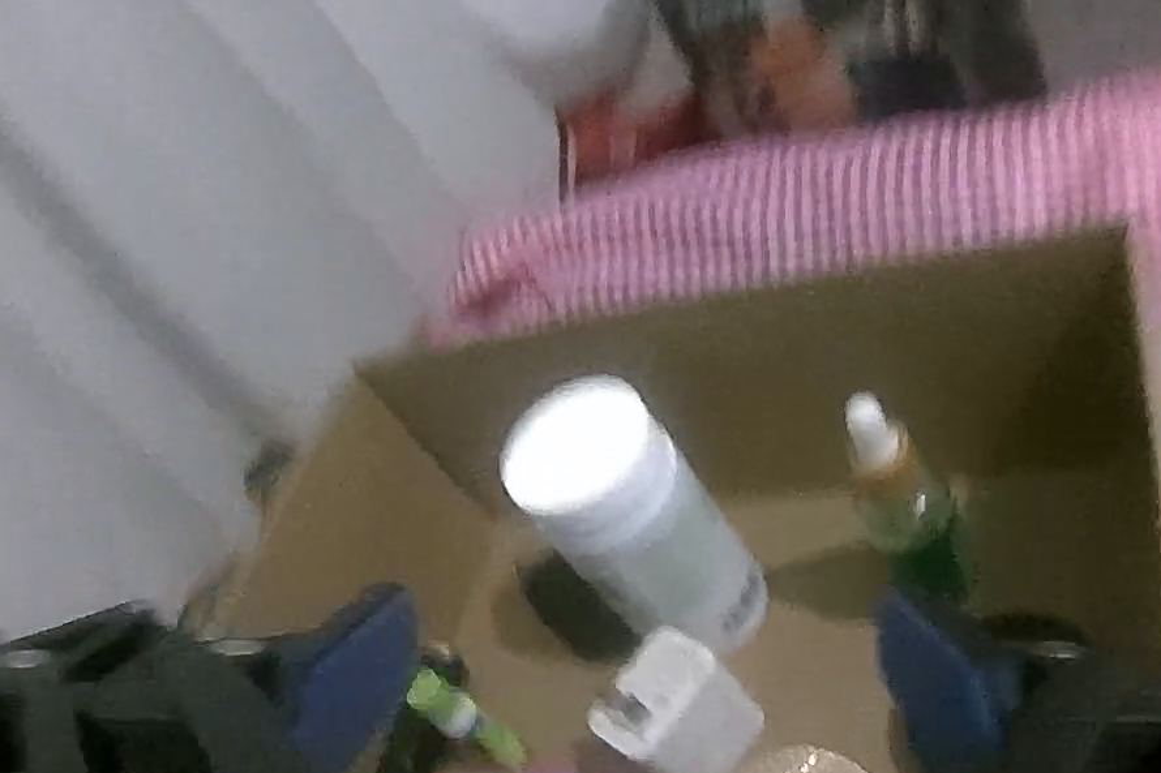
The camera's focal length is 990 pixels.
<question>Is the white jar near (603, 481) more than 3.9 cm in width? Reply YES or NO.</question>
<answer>YES</answer>
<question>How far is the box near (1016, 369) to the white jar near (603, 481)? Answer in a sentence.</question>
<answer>In the real scene, the box near (1016, 369) and the white jar near (603, 481) are separated by 13.9 cm, point to point.</answer>
